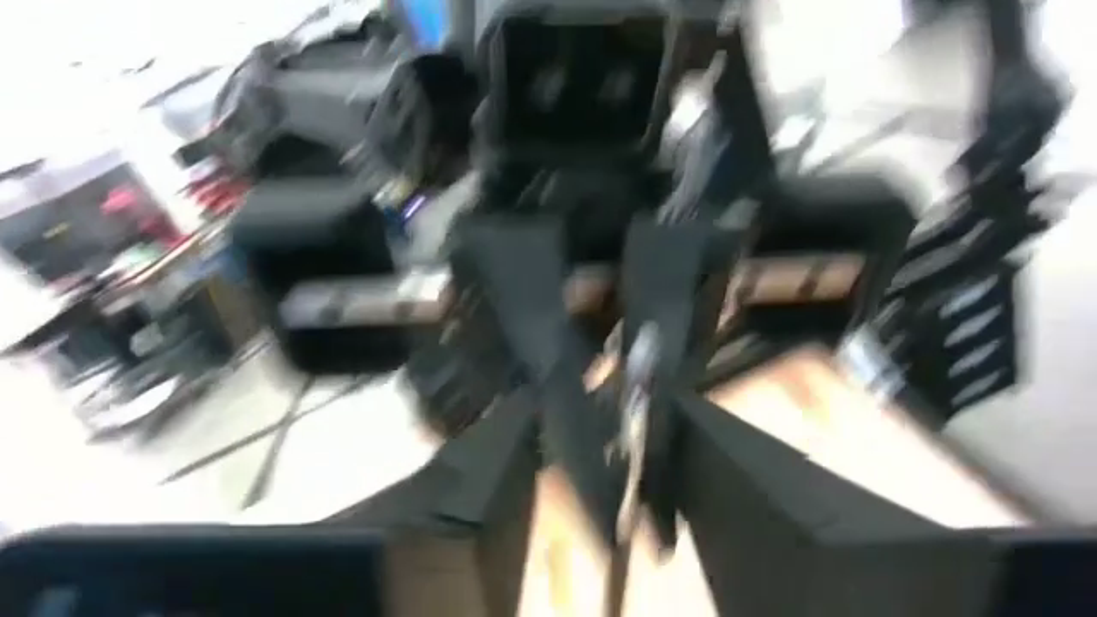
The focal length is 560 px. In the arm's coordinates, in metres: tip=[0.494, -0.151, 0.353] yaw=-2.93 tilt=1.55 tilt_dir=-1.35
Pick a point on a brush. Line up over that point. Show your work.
Brush: at (635, 386)
Spot straight below the gripper: (628, 465)
Gap right in the picture ~ 0.006 m
Gap up in the picture ~ 0.018 m
Picture right, in the arm's axes = (cos(yaw), sin(yaw)) = (cos(-2.93), sin(-2.93)) = (-0.978, -0.210)
Picture up, in the arm's axes = (-sin(yaw), cos(yaw)) = (0.210, -0.978)
Move = gap right * picture right + gap up * picture up = 0.006 * (-0.978, -0.210) + 0.018 * (0.210, -0.978) = (-0.002, -0.019) m
New position = tip + move = (0.494, -0.151) + (-0.002, -0.019) = (0.492, -0.170) m
Distance to move = sqrt((-0.002)**2 + (-0.019)**2) = 0.019 m
Lined up to begin with (within 0.02 m)? 0.019 < 0.02, so yes
